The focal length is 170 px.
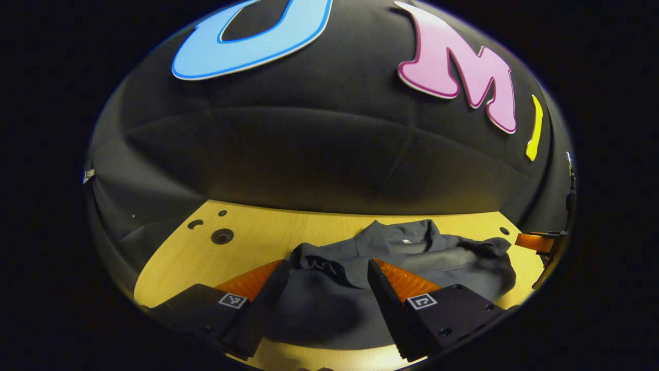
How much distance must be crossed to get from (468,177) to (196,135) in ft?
1.907

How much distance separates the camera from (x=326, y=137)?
0.794 feet

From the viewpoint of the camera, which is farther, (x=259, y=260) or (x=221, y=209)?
(x=221, y=209)

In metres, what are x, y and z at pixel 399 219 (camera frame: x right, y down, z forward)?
(0.176, 0.084, 0.382)

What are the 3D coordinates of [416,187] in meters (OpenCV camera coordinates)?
(0.185, -0.005, 0.313)

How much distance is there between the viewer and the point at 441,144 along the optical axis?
0.768 feet

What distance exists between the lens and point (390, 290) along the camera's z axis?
87 millimetres

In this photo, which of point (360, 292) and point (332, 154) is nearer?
point (360, 292)

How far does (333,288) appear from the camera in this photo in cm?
20.4

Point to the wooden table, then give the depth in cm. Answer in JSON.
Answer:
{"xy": [258, 241], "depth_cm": 28.7}

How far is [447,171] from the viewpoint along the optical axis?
27.6 cm

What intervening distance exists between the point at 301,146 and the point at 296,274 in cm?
23.2

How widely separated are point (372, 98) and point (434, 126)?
0.117 meters

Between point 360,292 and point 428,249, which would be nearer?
point 360,292

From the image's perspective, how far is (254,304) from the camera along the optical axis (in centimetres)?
6.8

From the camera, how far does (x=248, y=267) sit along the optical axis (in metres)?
0.230

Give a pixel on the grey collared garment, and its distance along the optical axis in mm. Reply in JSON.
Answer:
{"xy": [412, 257], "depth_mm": 261}

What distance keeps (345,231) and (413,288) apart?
0.842ft

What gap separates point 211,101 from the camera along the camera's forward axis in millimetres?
181
